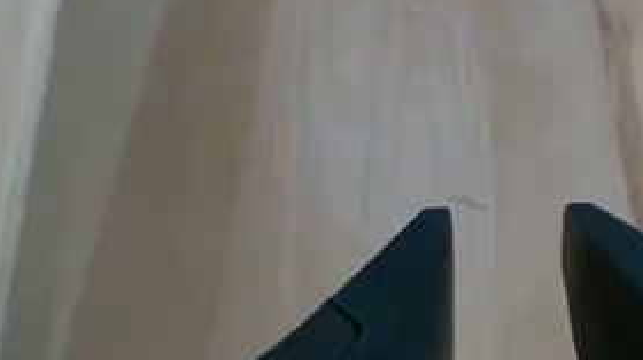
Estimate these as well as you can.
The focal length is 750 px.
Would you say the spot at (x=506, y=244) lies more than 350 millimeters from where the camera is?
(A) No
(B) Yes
A
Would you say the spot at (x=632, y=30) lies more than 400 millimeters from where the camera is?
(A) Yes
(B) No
B
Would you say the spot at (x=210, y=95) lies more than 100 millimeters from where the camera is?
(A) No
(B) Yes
B
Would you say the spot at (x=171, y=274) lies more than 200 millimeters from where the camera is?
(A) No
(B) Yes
B
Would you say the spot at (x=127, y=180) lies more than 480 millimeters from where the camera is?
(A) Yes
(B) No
B
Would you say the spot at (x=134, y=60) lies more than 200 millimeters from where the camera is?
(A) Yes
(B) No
A
